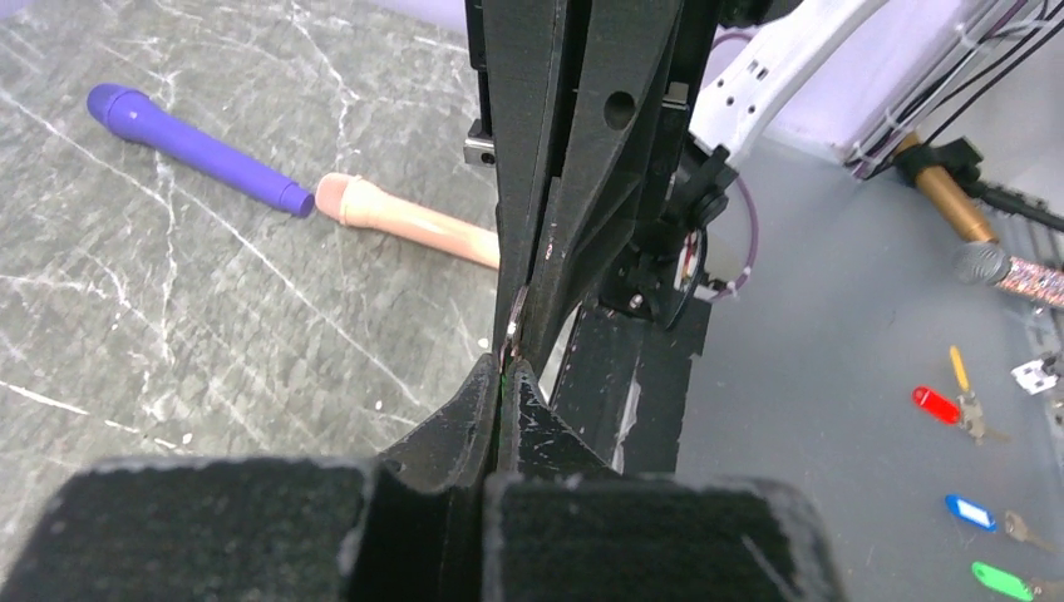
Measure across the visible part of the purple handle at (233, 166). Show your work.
Physical size ~ 23.5 cm
Opposite edges: (89, 94), (313, 206)
Size in pixels = sqrt((313 - 89)**2 + (206 - 94)**2) = 250 px
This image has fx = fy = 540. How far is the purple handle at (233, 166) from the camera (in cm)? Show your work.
Depth = focal length * physical size / size in pixels = 540 * 23.5 / 250 = 50.8 cm
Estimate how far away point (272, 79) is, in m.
0.618
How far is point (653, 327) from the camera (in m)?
0.528
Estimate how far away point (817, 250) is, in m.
0.625
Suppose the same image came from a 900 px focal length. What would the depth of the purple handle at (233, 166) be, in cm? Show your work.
Depth = focal length * physical size / size in pixels = 900 * 23.5 / 250 = 84.6 cm
